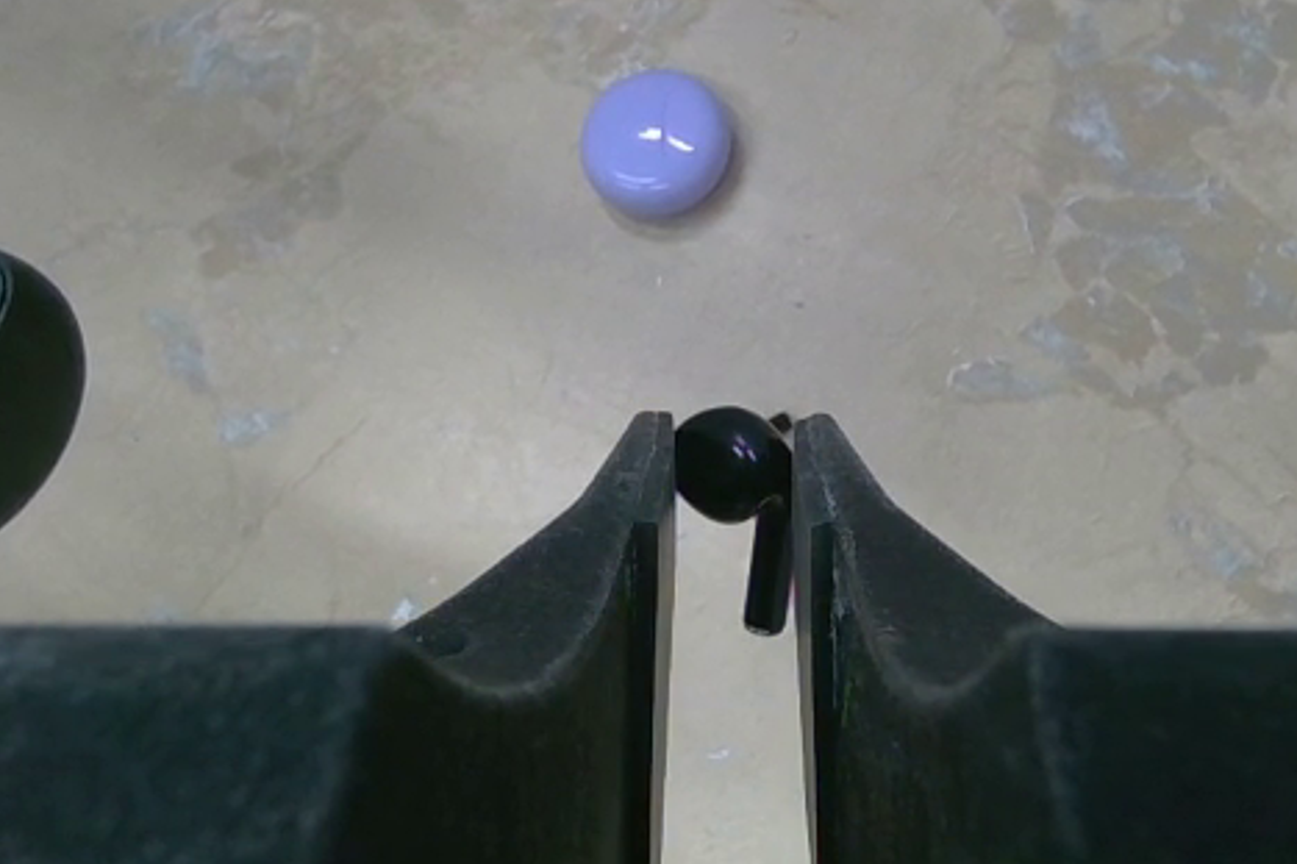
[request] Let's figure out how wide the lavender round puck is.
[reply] It measures about 4.9 centimeters.
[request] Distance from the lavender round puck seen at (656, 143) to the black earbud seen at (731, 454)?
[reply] I get 22.0 centimeters.
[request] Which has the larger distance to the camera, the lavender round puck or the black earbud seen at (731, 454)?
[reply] I think the lavender round puck.
